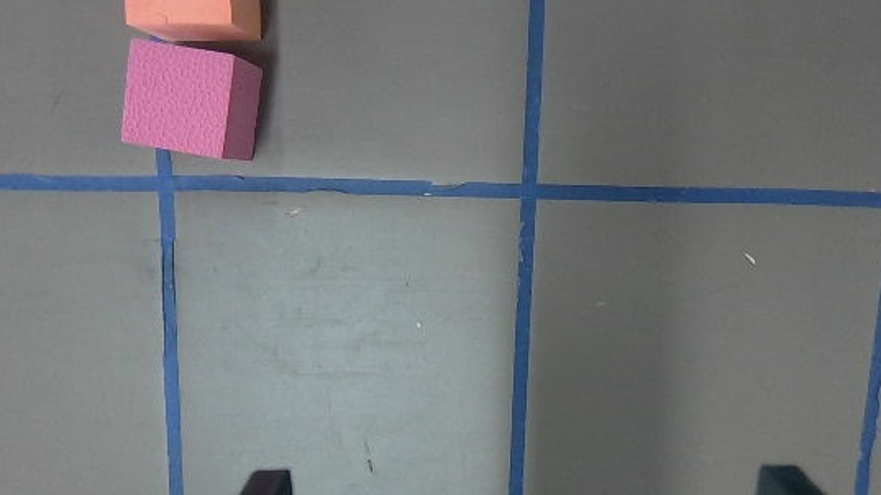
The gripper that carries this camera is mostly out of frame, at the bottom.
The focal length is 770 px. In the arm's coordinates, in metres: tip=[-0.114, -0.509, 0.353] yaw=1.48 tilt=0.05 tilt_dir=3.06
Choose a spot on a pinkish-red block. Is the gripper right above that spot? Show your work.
Pinkish-red block: pixel (189, 102)
Spot straight below the gripper: (498, 272)
Gap right in the image ≈ -0.176 m
Gap up in the image ≈ 0.109 m
Image right, in the arm's axes = (cos(yaw), sin(yaw)) = (cos(1.48), sin(1.48)) = (0.091, 0.996)
Image up, in the arm's axes = (-sin(yaw), cos(yaw)) = (-0.996, 0.091)
Move = gap right × image right + gap up × image up = -0.176 × (0.091, 0.996) + 0.109 × (-0.996, 0.091) = (-0.125, -0.165) m
Target = tip + move = (-0.114, -0.509) + (-0.125, -0.165) = (-0.239, -0.674) m
Length of the move = √((-0.125)² + (-0.165)²) = 0.207 m
Lined up (within 0.02 m)? 0.207 ≥ 0.02, so no
